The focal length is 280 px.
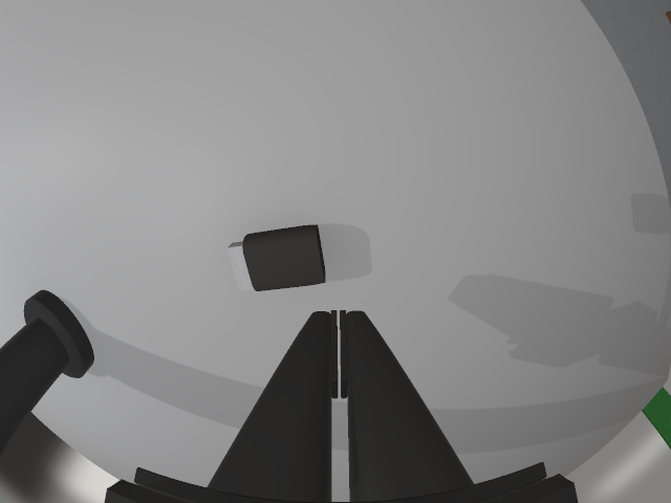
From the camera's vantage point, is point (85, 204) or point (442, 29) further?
point (85, 204)

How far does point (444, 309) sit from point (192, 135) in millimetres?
172

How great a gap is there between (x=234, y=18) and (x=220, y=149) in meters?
0.07

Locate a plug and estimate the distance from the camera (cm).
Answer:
(279,259), 13.1 cm

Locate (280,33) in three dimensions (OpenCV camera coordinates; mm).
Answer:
(-26, -104, 106)

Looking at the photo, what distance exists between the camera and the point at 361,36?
107 millimetres

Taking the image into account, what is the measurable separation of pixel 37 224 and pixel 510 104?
1.107 feet

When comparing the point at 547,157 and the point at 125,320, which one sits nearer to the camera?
the point at 547,157

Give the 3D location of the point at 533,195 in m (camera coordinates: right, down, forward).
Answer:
(0.115, -0.033, 0.136)

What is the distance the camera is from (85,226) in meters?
0.14

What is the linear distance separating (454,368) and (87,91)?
31.0 centimetres

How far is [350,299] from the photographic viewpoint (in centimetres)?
15.8

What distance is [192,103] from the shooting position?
0.12m

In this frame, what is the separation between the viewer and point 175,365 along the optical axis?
0.590 ft

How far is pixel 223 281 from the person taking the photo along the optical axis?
0.15m

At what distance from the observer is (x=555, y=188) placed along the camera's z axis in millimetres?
134

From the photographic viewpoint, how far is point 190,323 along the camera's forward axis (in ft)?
0.54

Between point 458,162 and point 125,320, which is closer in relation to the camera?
point 458,162
